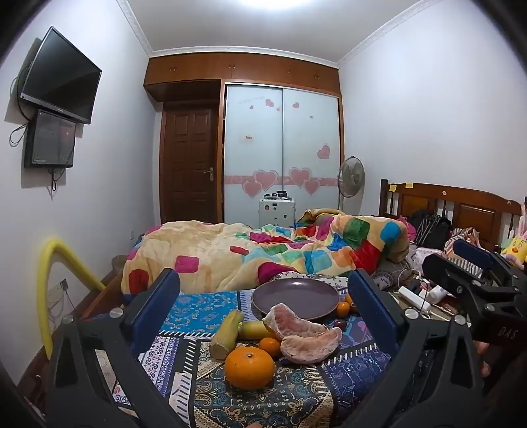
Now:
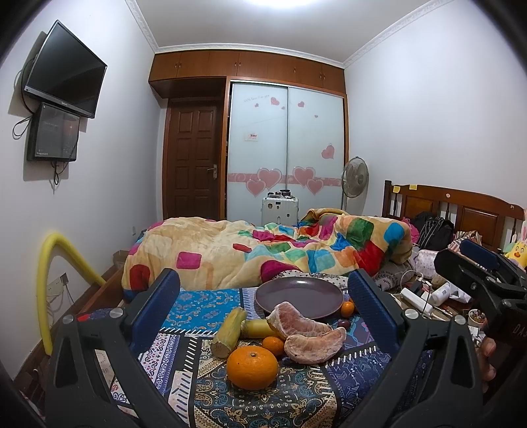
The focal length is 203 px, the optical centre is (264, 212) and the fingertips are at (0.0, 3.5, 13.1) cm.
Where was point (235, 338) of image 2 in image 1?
[232, 340]
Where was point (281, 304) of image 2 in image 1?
[277, 306]
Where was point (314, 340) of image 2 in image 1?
[310, 340]
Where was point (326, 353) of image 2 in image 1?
[322, 353]
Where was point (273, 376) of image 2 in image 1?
[270, 376]
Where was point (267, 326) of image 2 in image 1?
[264, 327]
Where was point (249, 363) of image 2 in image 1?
[246, 364]
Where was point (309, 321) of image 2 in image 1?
[304, 322]
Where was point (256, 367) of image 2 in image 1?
[253, 367]
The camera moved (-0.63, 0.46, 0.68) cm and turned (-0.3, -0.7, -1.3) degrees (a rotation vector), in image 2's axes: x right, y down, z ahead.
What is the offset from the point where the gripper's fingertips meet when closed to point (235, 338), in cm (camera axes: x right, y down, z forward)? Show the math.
Same point in image 1: (232, 340)
Lens distortion: too large to triangulate
Depth by eye ~ 27.3 cm
Right of the camera ~ -4.6 cm
Down from the camera ~ 20.0 cm
Offset = (right, down, depth) - fingertips = (-4.6, 20.0, 27.3) - (0.0, 3.5, 13.1) = (-4.6, 16.5, 14.2) cm
If I closed now, would that point be between the fingertips? no
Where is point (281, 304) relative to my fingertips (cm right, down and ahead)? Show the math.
Same point in image 1: (277, 306)
Lens distortion: small
Corrected for the turn = (277, 306) rotated by (0.3, 0.7, 1.3) degrees = (277, 305)
Disparity in x = 277 - 281 = -4 px, too small to triangulate
Depth by eye ~ 28.6 cm
Right of the camera ~ 2.7 cm
Down from the camera ~ 14.1 cm
Offset = (right, down, depth) - fingertips = (2.7, 14.1, 28.6) - (0.0, 3.5, 13.1) = (2.7, 10.6, 15.5) cm
If I closed now, would that point be between the fingertips? no
